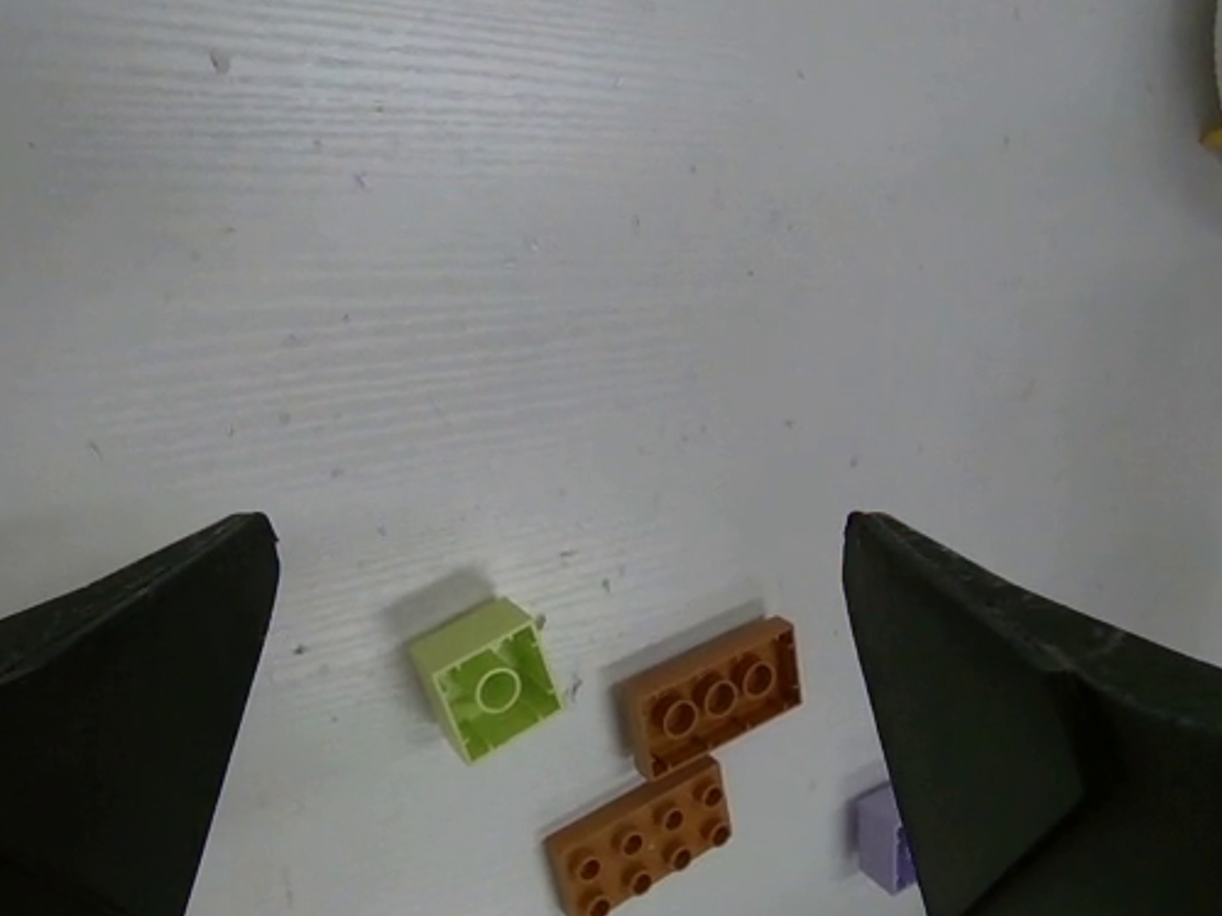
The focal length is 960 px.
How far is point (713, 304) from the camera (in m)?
0.298
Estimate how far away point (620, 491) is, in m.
0.293
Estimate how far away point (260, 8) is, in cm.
22.1
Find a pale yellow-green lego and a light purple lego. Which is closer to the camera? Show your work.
Pale yellow-green lego: pixel (488, 677), depth ≈ 25.8 cm
Light purple lego: pixel (877, 833), depth ≈ 36.3 cm
Depths: 25.8 < 36.3
Closer to the camera: pale yellow-green lego
